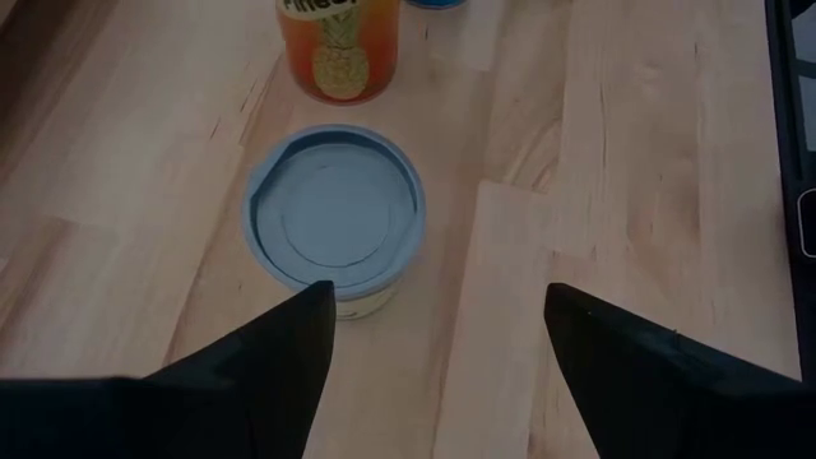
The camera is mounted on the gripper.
The width of the blue-grey-lidded tin at <334, 218> is 6.4 cm.
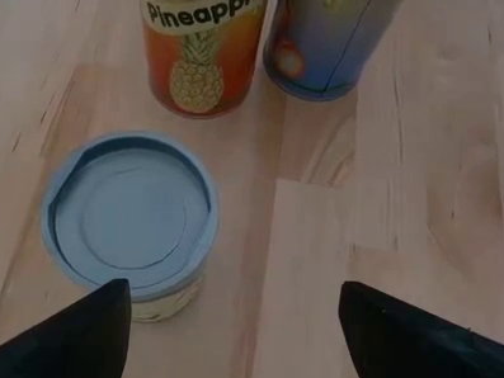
The width of the blue-grey-topped can at <130, 222> is 6.5 cm.
